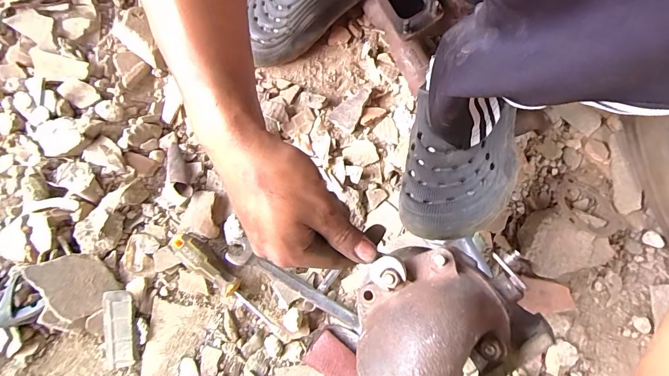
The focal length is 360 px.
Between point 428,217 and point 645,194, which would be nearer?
point 428,217

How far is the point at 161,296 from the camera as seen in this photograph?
0.428 m

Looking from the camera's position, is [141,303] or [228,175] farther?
[141,303]

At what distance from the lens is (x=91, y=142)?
47.5cm

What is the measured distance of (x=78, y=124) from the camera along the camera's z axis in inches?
18.59

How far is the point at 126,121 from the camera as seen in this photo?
1.670 feet

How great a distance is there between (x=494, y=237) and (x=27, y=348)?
1.875 feet

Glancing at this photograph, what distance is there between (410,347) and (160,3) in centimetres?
27.6

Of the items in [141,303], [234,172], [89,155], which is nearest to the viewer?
[234,172]

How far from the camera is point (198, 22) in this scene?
0.240 m

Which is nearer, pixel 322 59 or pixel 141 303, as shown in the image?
pixel 141 303

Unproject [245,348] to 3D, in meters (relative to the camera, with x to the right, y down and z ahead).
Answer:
(-0.105, 0.189, 0.421)

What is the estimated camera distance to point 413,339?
209 mm

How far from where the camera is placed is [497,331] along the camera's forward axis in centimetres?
24.1

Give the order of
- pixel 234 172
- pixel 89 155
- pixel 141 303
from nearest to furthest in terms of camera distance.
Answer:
pixel 234 172 → pixel 141 303 → pixel 89 155

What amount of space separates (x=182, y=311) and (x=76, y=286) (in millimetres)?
121

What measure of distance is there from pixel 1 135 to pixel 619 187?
0.847 meters

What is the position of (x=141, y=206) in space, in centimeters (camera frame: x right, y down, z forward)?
(-25.3, 2.4, 46.5)

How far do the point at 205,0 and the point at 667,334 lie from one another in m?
0.334

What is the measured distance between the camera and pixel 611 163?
493mm

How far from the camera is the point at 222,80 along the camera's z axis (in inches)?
9.14

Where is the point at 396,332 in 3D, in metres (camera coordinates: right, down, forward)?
(0.038, 0.088, 0.220)

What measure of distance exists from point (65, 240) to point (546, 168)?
63.4cm
